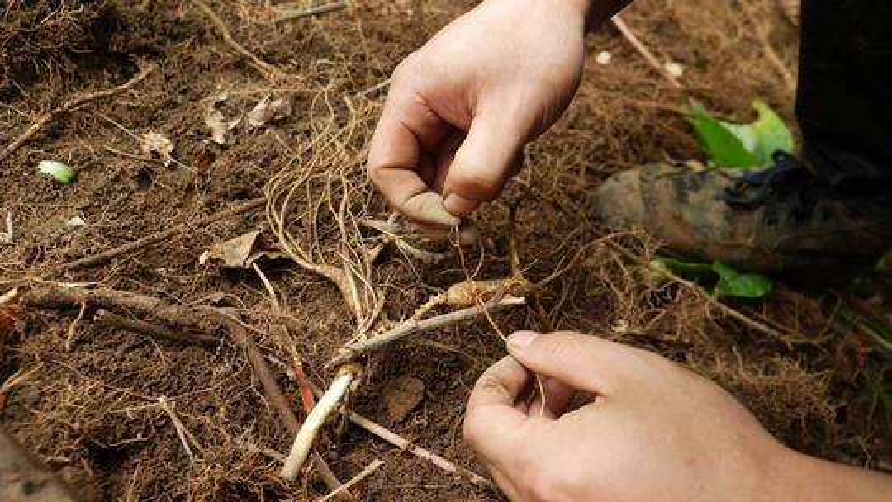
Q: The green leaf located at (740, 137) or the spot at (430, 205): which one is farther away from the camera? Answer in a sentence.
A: Between the green leaf located at (740, 137) and the spot at (430, 205), the object deeper in the scene is the green leaf located at (740, 137).
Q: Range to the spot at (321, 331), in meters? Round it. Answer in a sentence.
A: The spot at (321, 331) has a depth from the camera of 0.55 m.
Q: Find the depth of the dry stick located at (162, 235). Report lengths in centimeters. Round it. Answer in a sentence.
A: The dry stick located at (162, 235) has a depth from the camera of 55 cm.
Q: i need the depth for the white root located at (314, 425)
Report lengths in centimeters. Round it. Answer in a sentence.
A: Relative to the camera, the white root located at (314, 425) sits at a depth of 50 cm.
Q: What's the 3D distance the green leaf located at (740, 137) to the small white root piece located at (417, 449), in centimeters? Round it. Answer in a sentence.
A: From the green leaf located at (740, 137) to the small white root piece located at (417, 449) it is 38 cm.
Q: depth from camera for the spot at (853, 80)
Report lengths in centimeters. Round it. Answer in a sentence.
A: The distance from the camera to the spot at (853, 80) is 61 cm.
